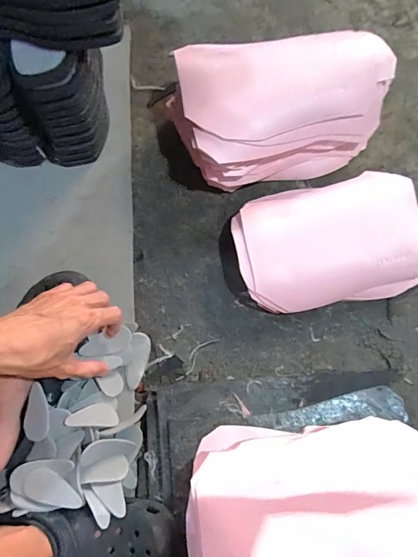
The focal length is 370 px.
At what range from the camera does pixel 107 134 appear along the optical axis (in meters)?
0.607

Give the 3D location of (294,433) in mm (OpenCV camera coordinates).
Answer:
(99, 181, 427)

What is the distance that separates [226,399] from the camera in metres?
0.451

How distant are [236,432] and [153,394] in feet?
0.380

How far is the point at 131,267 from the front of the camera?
55.9cm

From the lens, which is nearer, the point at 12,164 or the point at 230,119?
the point at 230,119

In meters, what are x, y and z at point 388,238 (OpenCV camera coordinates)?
(0.244, -0.053, 0.518)

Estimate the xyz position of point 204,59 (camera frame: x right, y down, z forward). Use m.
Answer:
(-0.007, -0.313, 0.549)

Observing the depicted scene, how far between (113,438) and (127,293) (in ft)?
0.664

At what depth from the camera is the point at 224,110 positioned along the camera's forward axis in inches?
21.14

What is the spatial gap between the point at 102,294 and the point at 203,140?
0.253m

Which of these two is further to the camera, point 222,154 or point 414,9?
point 414,9

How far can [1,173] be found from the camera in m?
0.596

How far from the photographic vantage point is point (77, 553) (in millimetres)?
376

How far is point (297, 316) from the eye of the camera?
20.95 inches

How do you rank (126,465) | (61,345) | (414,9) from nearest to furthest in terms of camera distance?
(61,345) < (126,465) < (414,9)

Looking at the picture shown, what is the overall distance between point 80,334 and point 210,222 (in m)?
0.279

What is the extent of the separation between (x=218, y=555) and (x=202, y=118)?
20.92 inches

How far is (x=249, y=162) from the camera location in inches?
21.41

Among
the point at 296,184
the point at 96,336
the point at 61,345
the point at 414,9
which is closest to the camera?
the point at 61,345

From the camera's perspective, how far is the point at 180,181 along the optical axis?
0.604 meters

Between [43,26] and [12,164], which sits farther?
[12,164]

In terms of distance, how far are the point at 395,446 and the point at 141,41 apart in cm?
74.6
